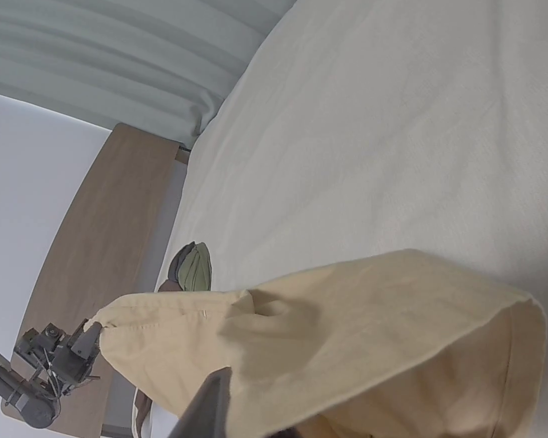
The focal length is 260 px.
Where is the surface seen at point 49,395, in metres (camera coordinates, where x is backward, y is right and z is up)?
(-0.265, -0.356, -0.288)

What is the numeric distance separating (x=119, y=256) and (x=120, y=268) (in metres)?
0.056

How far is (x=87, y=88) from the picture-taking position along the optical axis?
1.036 m

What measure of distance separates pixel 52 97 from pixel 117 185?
0.660m

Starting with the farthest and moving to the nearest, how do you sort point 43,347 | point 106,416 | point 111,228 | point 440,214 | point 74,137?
point 74,137, point 111,228, point 106,416, point 43,347, point 440,214

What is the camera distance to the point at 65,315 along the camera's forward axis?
0.739m

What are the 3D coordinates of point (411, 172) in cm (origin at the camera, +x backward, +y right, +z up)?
(-21.8, 12.2, 4.1)

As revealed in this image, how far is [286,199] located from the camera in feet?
1.263

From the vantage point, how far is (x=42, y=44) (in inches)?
31.48

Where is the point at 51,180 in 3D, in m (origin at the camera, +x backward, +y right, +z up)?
(-0.972, -1.070, 0.211)

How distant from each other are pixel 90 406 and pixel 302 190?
101.3cm

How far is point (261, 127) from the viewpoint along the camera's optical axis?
0.590 meters

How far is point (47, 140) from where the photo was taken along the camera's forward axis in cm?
103.2

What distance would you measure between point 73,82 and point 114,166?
510mm

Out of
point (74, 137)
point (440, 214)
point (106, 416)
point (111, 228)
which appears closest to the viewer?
point (440, 214)

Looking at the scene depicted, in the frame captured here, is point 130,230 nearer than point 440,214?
No

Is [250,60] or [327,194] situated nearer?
[327,194]

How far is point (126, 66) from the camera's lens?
1010 millimetres

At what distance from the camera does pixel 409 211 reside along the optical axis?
20.8 cm

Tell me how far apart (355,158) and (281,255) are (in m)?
0.154

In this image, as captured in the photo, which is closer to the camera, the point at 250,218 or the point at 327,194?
the point at 327,194

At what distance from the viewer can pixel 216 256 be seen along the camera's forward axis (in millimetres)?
553

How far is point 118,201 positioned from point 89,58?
0.725 metres
